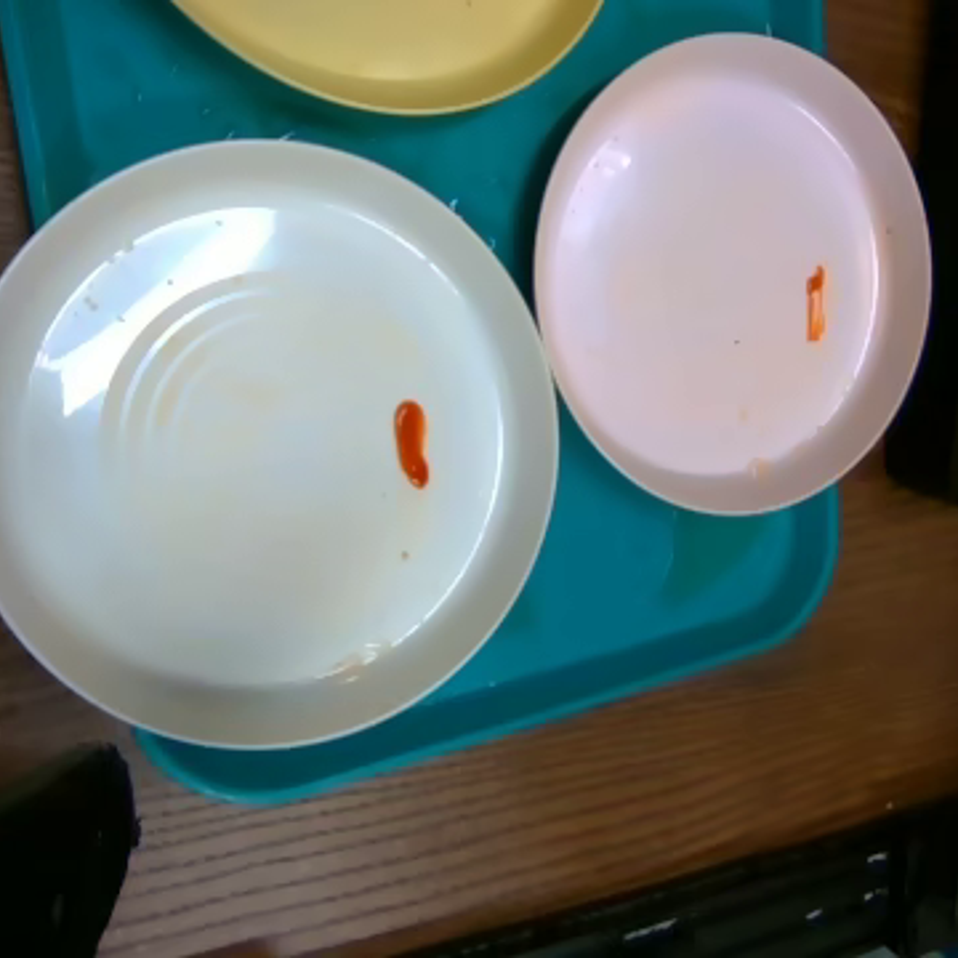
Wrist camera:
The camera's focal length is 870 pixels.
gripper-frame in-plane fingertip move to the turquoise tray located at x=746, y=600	0.091 m to the right, then 0.152 m down
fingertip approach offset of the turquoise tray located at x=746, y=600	0.262 m
